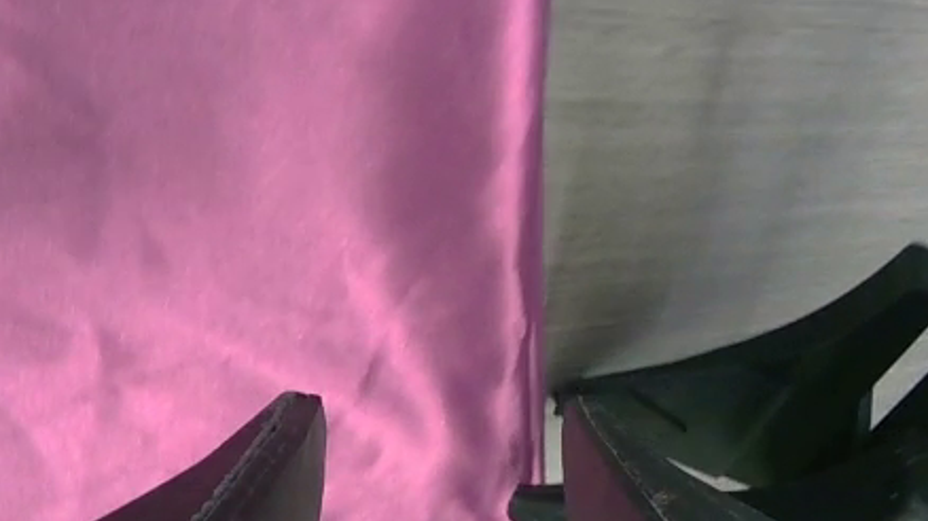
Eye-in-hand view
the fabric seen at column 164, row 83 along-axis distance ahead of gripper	7.2 cm.
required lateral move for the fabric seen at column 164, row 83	Left.
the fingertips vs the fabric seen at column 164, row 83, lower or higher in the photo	Lower.
